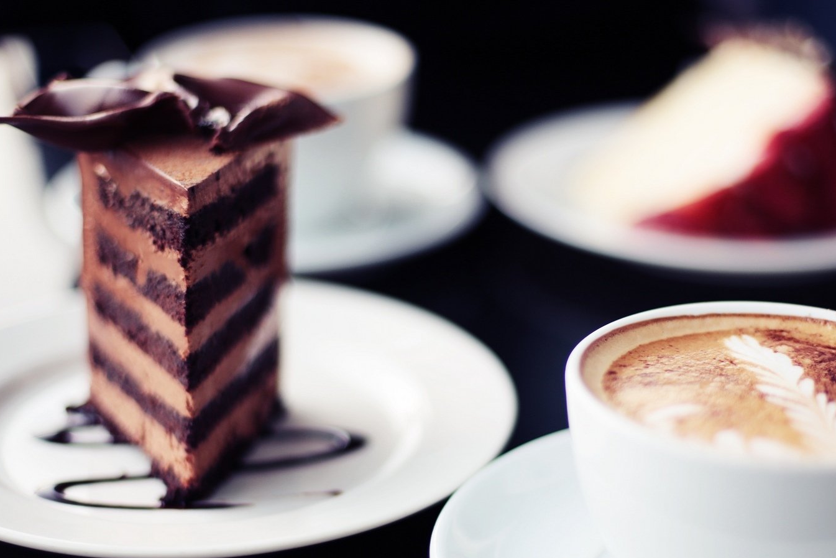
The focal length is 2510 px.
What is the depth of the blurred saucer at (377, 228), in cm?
112.6
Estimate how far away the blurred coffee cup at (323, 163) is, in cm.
113.4
